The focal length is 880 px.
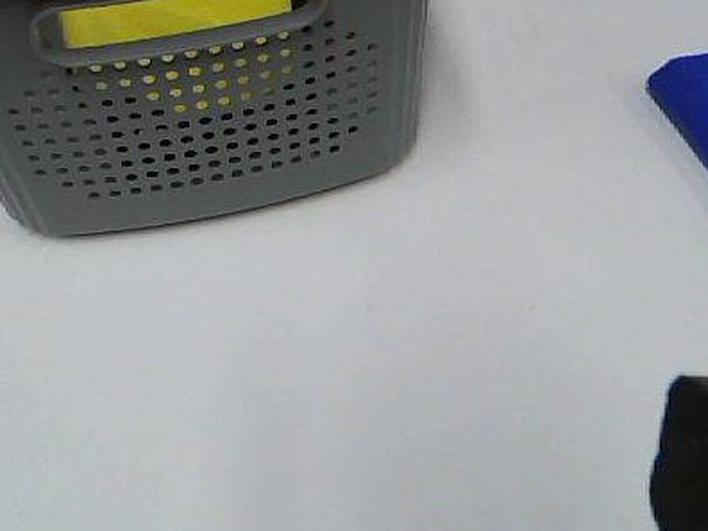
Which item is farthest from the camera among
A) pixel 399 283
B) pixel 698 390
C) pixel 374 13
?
pixel 399 283

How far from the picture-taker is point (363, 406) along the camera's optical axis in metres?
0.389

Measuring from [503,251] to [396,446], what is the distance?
0.367 ft

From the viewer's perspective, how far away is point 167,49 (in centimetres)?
35.0

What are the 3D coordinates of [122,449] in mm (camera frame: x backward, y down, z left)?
(-384, 79, 100)

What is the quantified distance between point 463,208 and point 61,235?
0.205m

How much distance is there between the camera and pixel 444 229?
0.441m

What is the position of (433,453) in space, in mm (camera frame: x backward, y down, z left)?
(-374, 77, -33)

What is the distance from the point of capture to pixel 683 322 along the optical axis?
402 millimetres

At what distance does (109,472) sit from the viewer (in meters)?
0.379

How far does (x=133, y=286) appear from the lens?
433 millimetres

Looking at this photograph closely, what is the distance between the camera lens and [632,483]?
1.190 feet

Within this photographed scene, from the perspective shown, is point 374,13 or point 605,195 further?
point 605,195

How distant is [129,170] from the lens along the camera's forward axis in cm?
40.9

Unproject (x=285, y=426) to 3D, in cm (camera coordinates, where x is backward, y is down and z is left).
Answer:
(-38.6, 6.9, 3.0)

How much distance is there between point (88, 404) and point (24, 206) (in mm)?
105

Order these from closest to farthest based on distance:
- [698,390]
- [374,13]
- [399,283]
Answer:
[698,390], [374,13], [399,283]

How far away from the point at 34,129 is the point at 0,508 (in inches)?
6.34

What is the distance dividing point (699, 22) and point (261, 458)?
355 millimetres

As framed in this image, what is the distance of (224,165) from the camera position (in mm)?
417

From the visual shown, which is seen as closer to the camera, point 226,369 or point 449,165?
point 226,369

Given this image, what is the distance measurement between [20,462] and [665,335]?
28.6 centimetres

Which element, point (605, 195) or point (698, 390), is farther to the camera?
point (605, 195)
